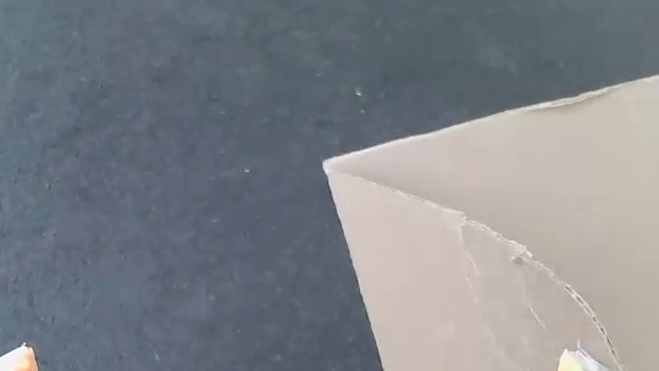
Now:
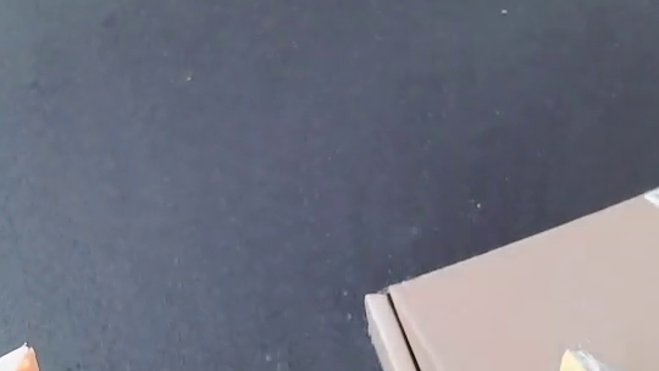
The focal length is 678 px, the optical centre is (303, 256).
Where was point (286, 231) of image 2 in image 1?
[330, 364]
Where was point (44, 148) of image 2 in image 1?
[75, 212]
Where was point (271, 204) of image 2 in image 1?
[318, 333]
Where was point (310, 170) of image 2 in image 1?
[362, 304]
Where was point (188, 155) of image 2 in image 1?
[236, 261]
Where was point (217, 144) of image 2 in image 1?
[269, 256]
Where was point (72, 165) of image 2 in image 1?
[106, 241]
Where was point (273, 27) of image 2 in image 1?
[340, 135]
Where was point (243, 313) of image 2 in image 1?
out of view
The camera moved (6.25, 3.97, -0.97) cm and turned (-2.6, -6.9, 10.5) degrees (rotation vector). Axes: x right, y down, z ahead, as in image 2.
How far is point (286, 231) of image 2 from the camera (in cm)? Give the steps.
In image 1: (330, 364)
Lens distortion: small
Corrected for the turn = (330, 364) rotated by (2.6, 6.9, -10.5) degrees = (428, 320)
Disparity in x = 428 - 286 = 142 px
Pixels from centre = 428 - 303 = 125 px
Depth = (focal length × move right - pixels from centre × move ahead) / disparity = (678 × 6.25 - 125 × (-0.97)) / 142 = (4237.5 - (-121.25)) / 142 = 4358.75 / 142 = 30.7 cm
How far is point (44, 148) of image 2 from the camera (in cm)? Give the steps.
In image 1: (75, 212)
Lens distortion: too large to triangulate
Depth by eye ≈ 33.8 cm
